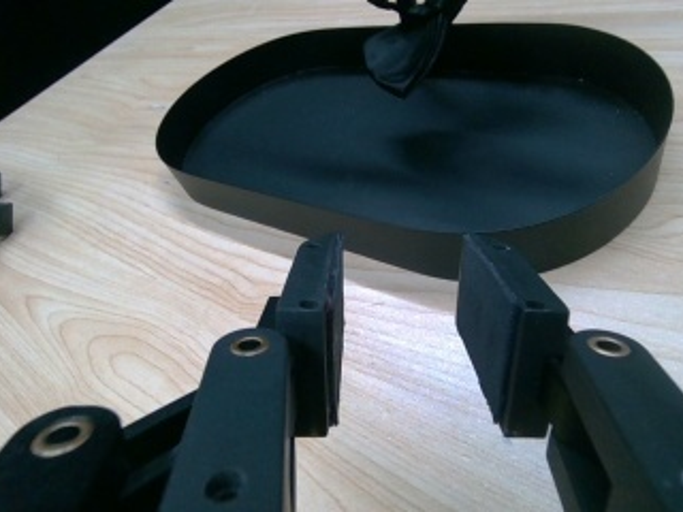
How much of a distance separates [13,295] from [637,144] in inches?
13.88

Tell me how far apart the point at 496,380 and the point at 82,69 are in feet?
2.04

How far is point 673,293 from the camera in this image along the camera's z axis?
0.523 ft

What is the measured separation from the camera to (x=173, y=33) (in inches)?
21.08

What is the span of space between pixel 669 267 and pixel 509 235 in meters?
0.06

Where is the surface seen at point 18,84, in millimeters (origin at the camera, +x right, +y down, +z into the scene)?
(-492, -262, 726)

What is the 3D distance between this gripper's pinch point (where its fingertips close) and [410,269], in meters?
0.09

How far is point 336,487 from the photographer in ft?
0.51

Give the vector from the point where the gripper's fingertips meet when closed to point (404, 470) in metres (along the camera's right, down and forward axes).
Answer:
(0.006, 0.064, 0.040)

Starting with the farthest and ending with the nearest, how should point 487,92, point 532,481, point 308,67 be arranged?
1. point 308,67
2. point 487,92
3. point 532,481

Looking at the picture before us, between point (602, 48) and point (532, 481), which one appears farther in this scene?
point (602, 48)

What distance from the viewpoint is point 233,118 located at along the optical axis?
1.142 feet

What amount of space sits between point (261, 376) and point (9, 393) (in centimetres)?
23.3

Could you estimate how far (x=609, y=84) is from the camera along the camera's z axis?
229 mm

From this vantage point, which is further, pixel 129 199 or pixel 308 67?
pixel 308 67

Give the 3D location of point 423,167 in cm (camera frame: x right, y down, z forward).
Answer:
(4.3, -4.7, 24.3)

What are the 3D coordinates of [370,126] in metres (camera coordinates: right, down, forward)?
(0.018, -0.079, 0.283)

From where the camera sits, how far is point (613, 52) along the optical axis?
0.708 ft

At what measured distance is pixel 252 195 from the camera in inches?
9.08

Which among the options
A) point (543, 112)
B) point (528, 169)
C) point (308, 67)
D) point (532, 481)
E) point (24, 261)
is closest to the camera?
point (532, 481)

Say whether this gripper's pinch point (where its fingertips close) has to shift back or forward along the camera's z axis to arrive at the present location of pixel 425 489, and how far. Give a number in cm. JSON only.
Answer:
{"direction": "forward", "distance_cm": 3.4}

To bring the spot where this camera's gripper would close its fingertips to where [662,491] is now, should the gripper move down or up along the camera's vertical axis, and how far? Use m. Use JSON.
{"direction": "down", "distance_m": 0.017}

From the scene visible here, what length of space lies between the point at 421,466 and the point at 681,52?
0.840ft

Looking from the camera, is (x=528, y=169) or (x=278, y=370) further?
(x=528, y=169)

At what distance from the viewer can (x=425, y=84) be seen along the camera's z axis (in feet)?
0.96

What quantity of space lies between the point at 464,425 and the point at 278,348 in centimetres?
10.8

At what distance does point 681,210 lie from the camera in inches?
7.06
